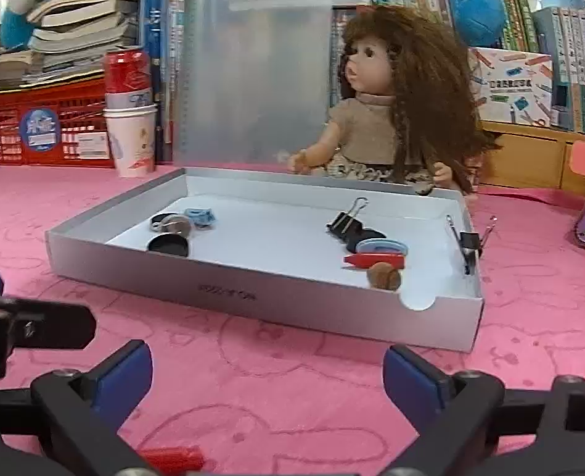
The point at [126, 141] has a depth from the camera of 59.6 centimetres.
Between the point at [110, 262] and the point at [350, 194], the more distant from the lens is the point at [350, 194].
Of the point at [226, 284] and the point at [167, 204], the one farther from the camera is the point at [167, 204].
Straight-line distance, the point at [110, 262] to the point at [167, 204]: 18.5 centimetres.
Along the camera's viewing axis, the point at [405, 71] is 44.5 centimetres out.
The distance from the camera to the point at [345, 218] is 40.4 centimetres.
